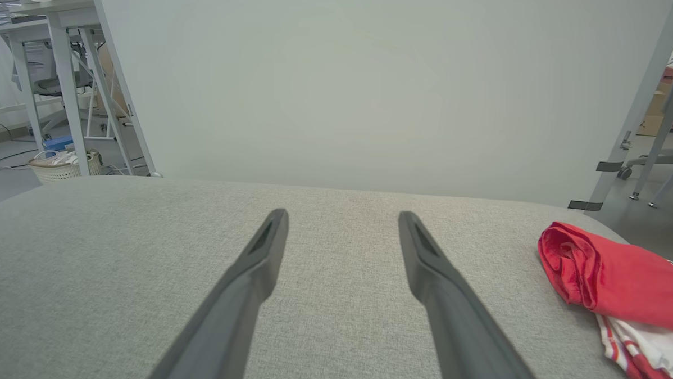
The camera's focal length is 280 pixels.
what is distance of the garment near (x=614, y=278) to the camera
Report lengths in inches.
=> 9.9 inches.
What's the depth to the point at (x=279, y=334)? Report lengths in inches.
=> 9.2 inches.
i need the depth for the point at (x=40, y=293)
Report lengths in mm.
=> 270 millimetres.
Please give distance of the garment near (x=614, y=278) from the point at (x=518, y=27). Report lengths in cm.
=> 44.5 centimetres.
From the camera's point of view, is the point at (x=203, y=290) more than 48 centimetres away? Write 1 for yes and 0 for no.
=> 0
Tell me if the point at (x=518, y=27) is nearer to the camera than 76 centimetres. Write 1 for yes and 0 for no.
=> 1
